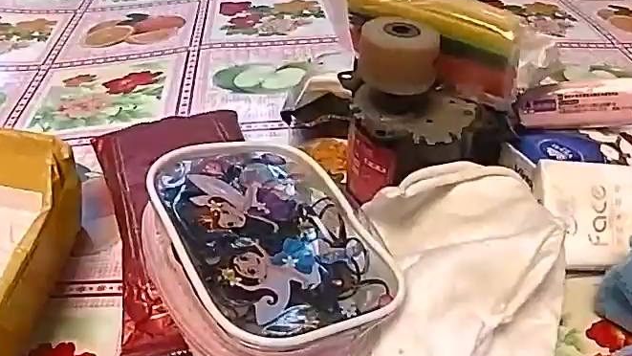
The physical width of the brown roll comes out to 3 cm.
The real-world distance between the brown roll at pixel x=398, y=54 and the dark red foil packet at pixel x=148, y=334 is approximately 14 cm.
